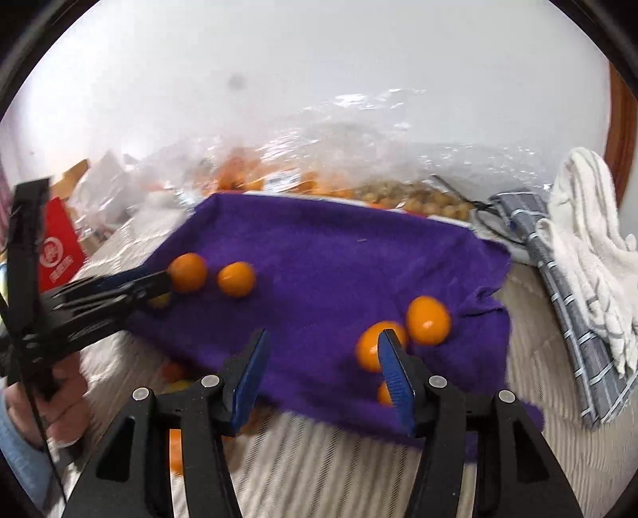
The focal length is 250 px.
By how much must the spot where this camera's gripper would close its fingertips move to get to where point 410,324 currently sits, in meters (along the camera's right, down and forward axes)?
(0.065, 0.004, 0.046)

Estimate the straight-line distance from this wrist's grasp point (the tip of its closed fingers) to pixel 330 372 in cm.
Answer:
5.1

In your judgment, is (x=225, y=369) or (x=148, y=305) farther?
(x=148, y=305)

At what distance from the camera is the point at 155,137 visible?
43.2cm

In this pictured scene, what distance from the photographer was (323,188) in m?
0.32

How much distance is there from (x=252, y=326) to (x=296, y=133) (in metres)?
0.30

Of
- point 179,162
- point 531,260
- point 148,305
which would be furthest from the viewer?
point 179,162

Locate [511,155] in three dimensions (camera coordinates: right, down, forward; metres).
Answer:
(0.231, -0.141, 0.211)

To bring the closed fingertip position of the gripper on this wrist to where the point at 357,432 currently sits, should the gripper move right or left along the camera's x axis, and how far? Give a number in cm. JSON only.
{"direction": "right", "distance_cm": 2.1}

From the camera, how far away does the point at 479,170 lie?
0.813 feet

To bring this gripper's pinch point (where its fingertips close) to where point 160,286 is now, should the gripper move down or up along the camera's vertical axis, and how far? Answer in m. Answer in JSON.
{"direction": "up", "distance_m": 0.024}

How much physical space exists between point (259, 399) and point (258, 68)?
0.47 m

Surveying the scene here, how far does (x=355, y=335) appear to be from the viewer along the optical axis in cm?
18.6

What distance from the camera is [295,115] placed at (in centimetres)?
34.5

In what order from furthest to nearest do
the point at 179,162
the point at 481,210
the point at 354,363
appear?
the point at 179,162
the point at 481,210
the point at 354,363

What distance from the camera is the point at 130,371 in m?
0.16

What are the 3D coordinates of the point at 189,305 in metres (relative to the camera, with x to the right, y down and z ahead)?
(-0.130, 0.034, 0.210)

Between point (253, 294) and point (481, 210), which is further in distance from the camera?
point (481, 210)

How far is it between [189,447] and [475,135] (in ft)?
1.37

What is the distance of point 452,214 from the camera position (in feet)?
0.97

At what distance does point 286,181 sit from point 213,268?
6.80 inches

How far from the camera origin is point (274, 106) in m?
0.35

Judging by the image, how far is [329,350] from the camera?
177 millimetres

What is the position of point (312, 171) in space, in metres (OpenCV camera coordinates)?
(-0.017, -0.144, 0.335)

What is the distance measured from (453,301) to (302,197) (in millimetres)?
211

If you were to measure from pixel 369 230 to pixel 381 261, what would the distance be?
43 millimetres

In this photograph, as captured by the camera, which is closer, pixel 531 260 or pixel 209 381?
pixel 209 381
